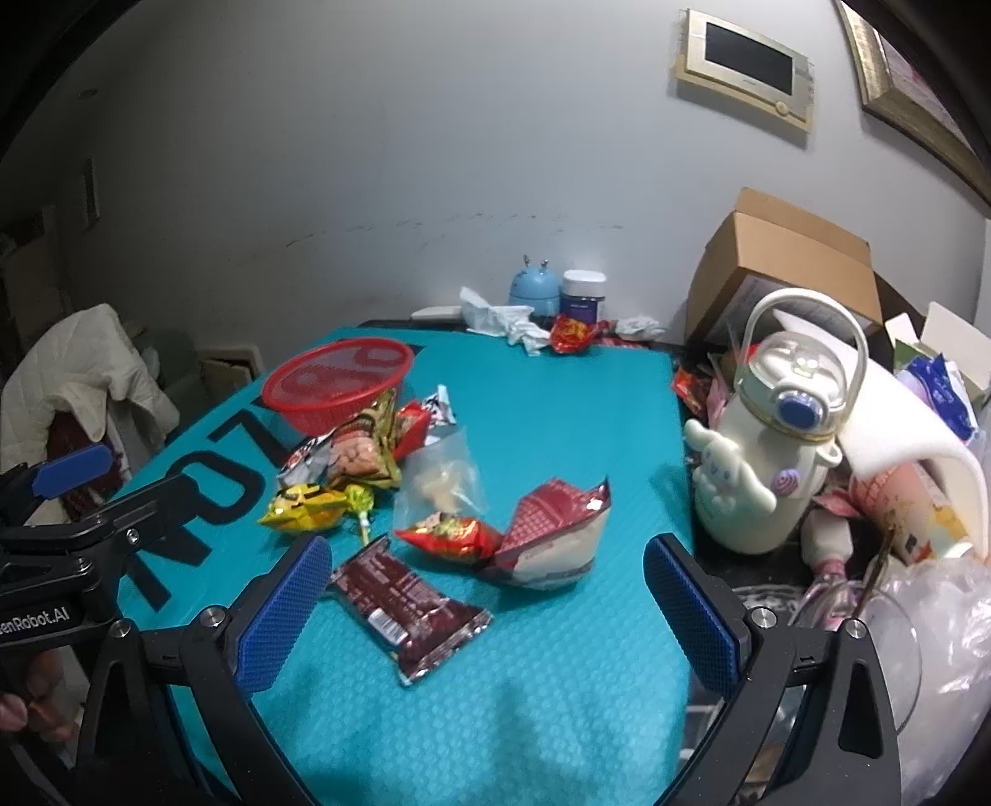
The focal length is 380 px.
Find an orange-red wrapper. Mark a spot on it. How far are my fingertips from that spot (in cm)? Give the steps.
Where the fingertips would meet: pixel (491, 528), depth ≈ 12.9 cm
Orange-red wrapper: pixel (445, 535), depth ≈ 24.0 cm
Ahead = object depth − fingertip depth = 24.0 − 12.9 = 11.1 cm
Right of the fingertips ≈ -2.9 cm
Down from the fingertips ≈ 3.7 cm
Distance = √(ahead² + right² + down²) = √(11.1² + (-2.9)² + 3.7²) = 12.1 cm
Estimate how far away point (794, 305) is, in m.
0.328
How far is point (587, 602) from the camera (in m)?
0.221
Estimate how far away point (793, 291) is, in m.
0.173
